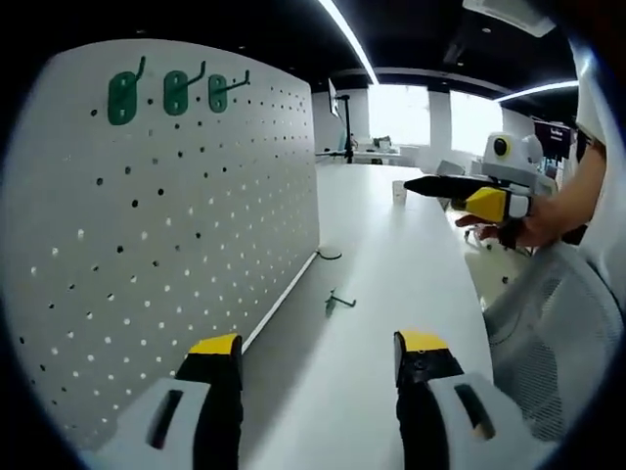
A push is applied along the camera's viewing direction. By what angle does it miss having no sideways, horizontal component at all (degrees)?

64

